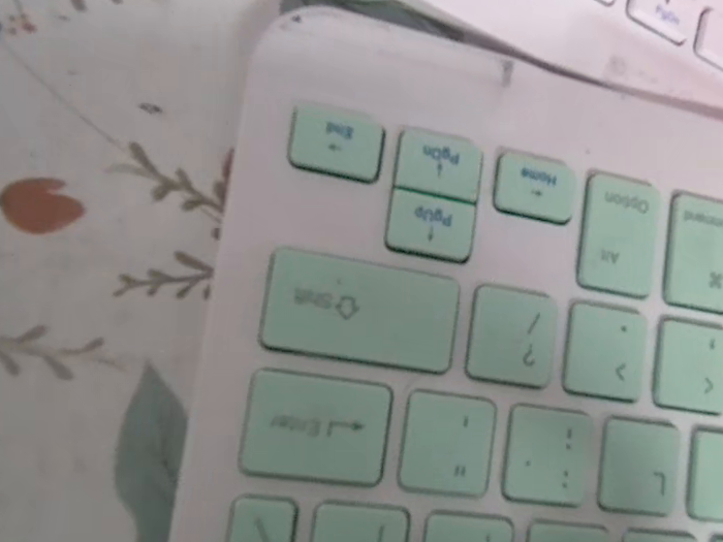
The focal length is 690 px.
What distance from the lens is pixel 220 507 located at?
9.5 cm

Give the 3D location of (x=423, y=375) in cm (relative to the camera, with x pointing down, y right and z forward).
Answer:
(1.4, 0.9, 10.1)

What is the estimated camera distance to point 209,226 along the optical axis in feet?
0.34

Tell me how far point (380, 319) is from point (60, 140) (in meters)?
0.05

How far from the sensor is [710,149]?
0.11m

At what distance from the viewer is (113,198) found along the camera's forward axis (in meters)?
0.10

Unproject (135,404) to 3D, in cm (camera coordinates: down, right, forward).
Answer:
(1.7, -2.9, 9.8)

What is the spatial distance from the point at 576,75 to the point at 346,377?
0.202 ft

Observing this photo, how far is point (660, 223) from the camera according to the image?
0.358 feet

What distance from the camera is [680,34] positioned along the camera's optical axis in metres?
0.12

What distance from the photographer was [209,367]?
0.321 feet

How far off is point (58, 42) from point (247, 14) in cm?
2.4

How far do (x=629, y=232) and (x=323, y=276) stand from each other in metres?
0.05

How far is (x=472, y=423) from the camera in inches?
3.95

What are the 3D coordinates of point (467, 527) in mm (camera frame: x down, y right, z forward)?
(35, 16, 98)

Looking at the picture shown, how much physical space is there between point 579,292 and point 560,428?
2.0 cm

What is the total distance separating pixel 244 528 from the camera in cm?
9.5

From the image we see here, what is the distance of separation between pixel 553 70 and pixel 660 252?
0.03m
